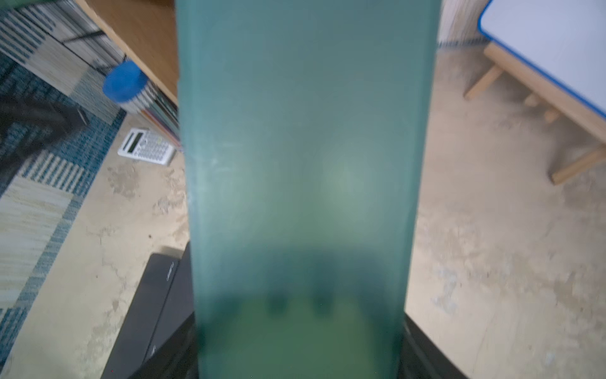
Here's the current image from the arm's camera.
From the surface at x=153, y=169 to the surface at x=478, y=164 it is 686 mm.
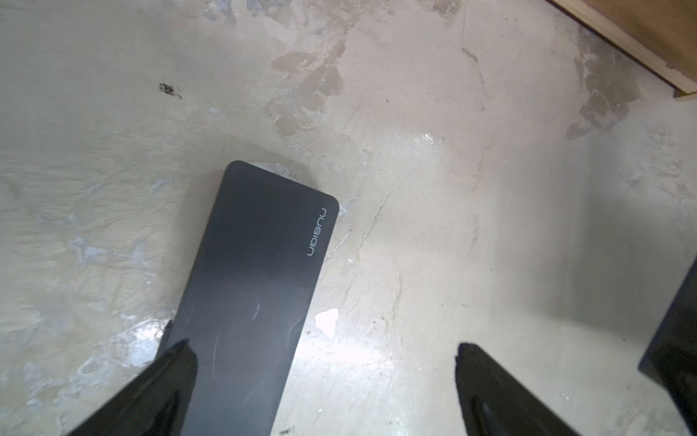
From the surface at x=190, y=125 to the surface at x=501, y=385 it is 180 mm.
